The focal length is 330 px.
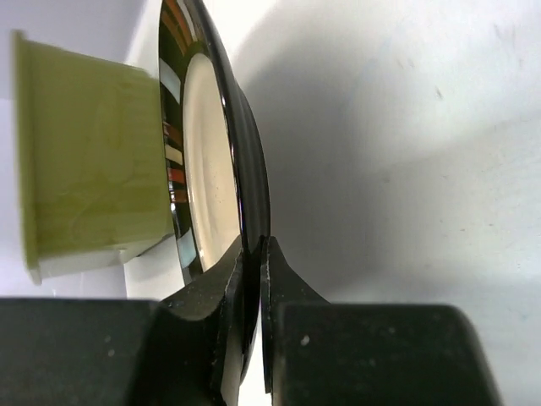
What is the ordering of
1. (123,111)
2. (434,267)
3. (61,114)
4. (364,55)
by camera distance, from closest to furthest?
1. (434,267)
2. (364,55)
3. (61,114)
4. (123,111)

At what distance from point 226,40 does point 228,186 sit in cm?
19.3

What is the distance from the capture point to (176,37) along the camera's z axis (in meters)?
0.202

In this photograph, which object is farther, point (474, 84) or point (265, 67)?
point (265, 67)

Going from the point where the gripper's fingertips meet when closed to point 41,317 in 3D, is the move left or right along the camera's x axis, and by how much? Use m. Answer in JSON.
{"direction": "left", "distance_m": 0.016}

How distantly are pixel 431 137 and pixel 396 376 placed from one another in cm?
16.0

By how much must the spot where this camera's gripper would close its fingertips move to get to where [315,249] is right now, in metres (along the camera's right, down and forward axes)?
(0.038, 0.013, 0.084)

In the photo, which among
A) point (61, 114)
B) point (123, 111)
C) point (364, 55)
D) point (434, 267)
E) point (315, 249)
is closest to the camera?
point (434, 267)

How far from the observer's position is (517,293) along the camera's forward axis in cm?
13.6

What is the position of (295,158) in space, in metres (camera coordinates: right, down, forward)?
(0.019, -0.037, 0.251)

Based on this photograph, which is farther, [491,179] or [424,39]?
[424,39]

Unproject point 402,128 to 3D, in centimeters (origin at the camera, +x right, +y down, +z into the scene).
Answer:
(7.1, -4.3, 17.8)

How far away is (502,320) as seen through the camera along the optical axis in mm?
140

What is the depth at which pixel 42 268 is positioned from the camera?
36.9cm

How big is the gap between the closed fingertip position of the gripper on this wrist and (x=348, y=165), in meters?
0.092

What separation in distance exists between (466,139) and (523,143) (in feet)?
0.075

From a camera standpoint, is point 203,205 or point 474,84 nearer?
point 474,84

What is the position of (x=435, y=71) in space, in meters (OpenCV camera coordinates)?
(0.082, -0.068, 0.162)

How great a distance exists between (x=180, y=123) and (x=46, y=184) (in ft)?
0.547

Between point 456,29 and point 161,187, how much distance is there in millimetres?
335

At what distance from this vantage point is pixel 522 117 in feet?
0.437

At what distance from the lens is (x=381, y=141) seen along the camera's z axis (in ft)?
0.620

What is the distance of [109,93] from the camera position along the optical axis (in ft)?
1.262

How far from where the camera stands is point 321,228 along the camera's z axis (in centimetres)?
22.8

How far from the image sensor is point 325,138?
0.738 ft

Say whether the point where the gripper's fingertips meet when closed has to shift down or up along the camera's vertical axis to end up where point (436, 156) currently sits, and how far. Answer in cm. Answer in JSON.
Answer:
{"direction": "up", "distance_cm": 4.2}

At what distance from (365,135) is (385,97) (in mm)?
24
